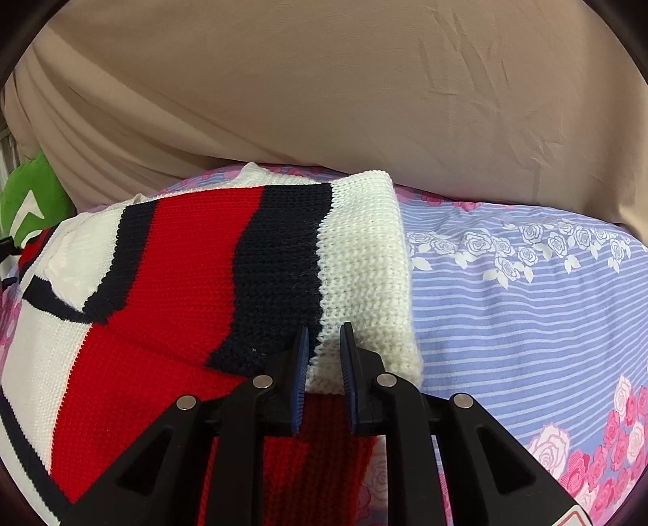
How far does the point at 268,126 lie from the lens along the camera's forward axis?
20.2cm

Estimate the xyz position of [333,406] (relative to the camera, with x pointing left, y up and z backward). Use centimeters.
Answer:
(-0.4, -6.4, -10.6)

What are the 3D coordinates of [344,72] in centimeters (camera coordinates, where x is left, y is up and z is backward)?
(-1.5, 15.1, -14.7)

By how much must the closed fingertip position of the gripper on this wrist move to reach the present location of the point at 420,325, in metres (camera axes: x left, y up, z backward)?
(-0.052, 0.006, -0.002)

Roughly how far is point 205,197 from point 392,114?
0.162 meters

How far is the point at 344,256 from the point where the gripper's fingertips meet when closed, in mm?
45

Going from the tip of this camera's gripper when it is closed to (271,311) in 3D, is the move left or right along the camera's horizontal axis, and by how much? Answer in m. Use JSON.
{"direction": "left", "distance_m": 0.028}

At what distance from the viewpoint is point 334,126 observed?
0.190 m

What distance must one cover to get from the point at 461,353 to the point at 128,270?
227mm

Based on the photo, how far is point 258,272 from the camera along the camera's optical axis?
0.132 meters

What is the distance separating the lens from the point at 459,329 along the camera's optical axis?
0.410 feet

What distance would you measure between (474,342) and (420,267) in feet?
0.208

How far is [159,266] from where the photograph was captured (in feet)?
0.478

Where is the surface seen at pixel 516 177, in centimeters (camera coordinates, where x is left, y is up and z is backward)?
(-18.4, 9.0, -17.6)

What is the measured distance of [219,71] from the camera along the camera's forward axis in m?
0.152

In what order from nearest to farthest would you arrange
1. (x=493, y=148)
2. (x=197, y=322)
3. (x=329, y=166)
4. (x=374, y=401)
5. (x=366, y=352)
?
1. (x=374, y=401)
2. (x=366, y=352)
3. (x=197, y=322)
4. (x=493, y=148)
5. (x=329, y=166)

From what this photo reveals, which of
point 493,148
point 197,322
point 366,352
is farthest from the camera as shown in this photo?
point 493,148

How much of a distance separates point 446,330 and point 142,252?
21.1 cm

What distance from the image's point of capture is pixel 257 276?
13.1 cm

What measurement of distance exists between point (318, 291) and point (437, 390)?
79 mm

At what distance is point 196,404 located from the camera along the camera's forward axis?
6.4 centimetres

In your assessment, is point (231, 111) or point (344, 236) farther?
point (231, 111)

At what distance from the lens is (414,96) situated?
15.2cm

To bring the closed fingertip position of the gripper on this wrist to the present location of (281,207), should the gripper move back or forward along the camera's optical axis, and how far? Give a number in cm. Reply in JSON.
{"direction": "forward", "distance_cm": 2.9}

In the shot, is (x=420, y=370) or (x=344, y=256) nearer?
(x=420, y=370)

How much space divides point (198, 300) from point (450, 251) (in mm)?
175
